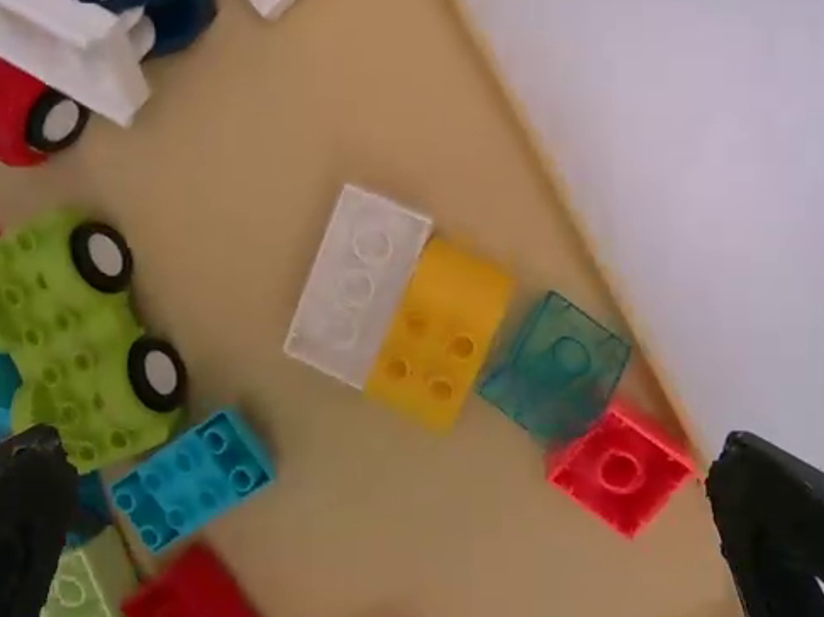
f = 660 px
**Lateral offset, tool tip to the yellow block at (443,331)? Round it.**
right by 2 centimetres

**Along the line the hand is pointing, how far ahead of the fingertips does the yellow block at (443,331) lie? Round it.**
10 centimetres

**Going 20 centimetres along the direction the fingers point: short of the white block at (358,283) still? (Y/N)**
N

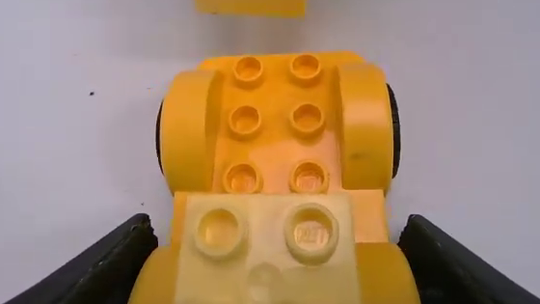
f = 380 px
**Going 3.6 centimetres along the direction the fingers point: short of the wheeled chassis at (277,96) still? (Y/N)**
N

